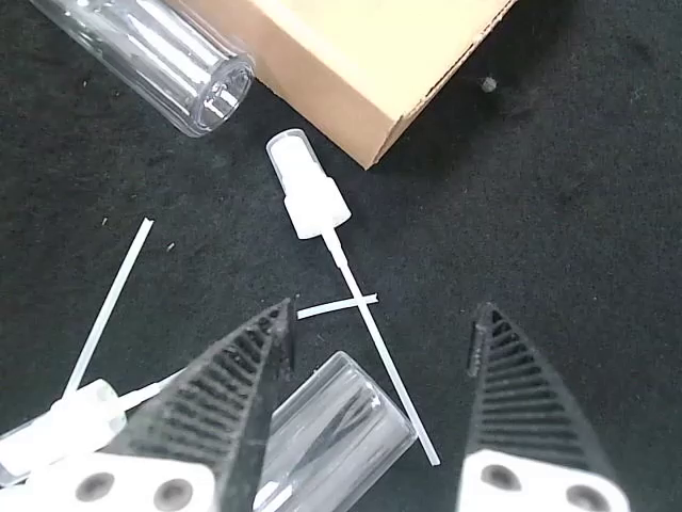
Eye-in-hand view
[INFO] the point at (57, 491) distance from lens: 72 mm
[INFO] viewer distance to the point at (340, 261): 194 mm
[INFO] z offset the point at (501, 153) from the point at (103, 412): 43 mm
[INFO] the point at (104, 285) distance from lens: 186 mm
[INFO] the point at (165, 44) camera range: 161 mm
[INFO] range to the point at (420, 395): 196 mm
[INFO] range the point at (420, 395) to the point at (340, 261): 63 mm
